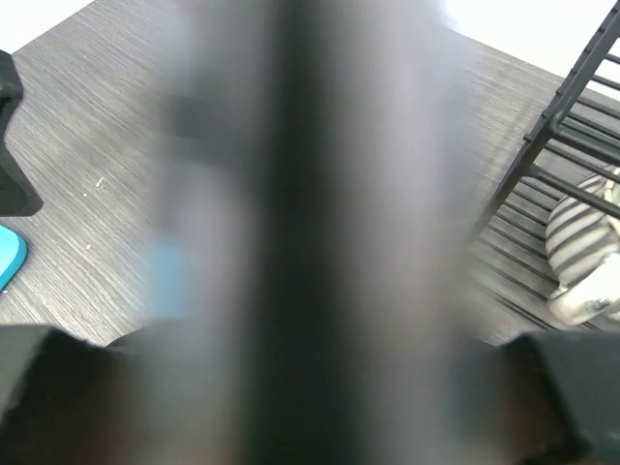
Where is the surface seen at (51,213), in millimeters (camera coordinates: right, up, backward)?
(-235, 17, -340)

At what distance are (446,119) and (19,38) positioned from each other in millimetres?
513

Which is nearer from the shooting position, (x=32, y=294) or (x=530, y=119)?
(x=32, y=294)

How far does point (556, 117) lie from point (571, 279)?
13.3cm

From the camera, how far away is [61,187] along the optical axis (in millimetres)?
353

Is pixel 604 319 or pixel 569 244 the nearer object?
pixel 569 244

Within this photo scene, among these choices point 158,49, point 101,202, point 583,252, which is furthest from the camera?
point 158,49

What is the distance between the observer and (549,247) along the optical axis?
0.815ft

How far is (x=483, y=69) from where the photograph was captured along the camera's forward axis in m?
0.382

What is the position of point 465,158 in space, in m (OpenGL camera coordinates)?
(0.137, 0.066, -0.336)

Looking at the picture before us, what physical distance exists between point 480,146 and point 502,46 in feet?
0.465

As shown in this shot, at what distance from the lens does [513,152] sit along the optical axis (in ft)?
1.100

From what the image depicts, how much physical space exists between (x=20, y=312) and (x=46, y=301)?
21 mm

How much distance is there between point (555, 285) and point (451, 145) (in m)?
0.145

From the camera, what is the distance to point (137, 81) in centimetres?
40.7

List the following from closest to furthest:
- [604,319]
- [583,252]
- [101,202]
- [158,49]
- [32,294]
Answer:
1. [583,252]
2. [604,319]
3. [32,294]
4. [101,202]
5. [158,49]

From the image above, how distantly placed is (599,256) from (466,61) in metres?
0.262

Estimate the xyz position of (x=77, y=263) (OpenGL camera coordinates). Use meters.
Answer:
(-0.196, -0.027, -0.316)

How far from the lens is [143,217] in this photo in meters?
0.331

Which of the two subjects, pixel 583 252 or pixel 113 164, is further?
pixel 113 164

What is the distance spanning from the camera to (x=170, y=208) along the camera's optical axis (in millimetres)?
333

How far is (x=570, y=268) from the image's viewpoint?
8.98 inches

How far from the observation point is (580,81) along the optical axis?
0.140 meters
